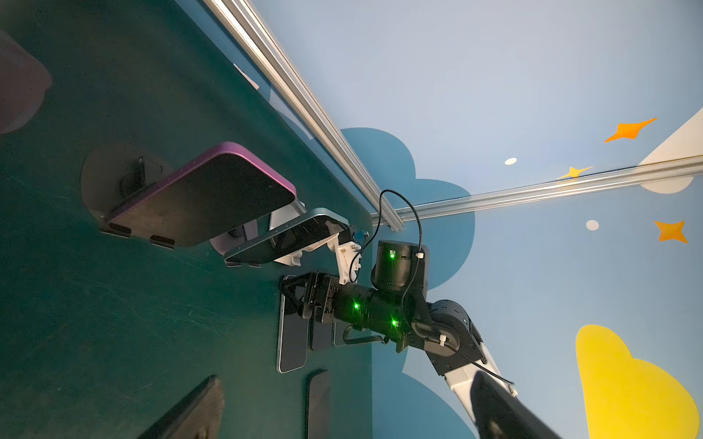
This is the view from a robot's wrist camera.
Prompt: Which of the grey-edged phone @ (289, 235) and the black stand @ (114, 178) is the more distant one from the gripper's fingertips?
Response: The black stand

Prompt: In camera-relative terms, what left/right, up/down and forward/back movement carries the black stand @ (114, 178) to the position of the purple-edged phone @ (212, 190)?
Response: Right: 117 millimeters, then down: 21 millimeters, then back: 50 millimeters

